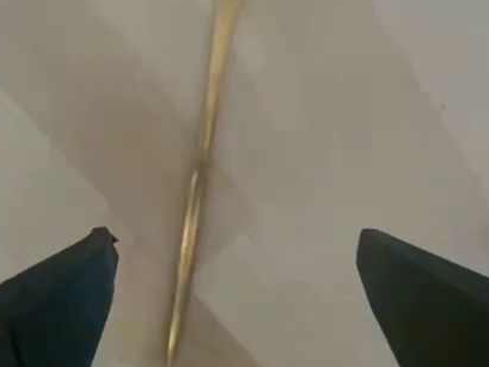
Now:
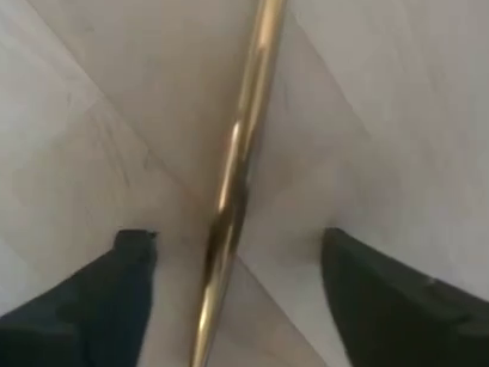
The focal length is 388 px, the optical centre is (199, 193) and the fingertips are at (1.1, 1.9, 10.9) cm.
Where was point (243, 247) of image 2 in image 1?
[196, 287]
